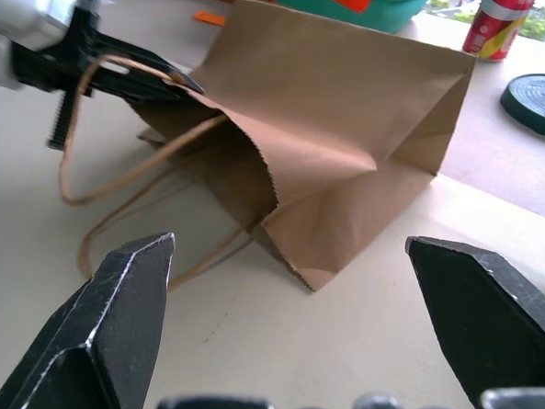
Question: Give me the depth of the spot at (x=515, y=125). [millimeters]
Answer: Estimated at 358 mm.

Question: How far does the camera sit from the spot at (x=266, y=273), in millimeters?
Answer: About 218 mm from the camera.

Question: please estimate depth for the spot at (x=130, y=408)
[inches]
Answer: Estimated at 2.6 in.

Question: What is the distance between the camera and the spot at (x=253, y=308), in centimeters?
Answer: It's about 20.1 cm away.

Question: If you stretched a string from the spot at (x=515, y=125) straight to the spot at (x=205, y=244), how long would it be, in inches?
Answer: 12.8 in

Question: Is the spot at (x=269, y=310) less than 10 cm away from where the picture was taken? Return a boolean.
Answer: False

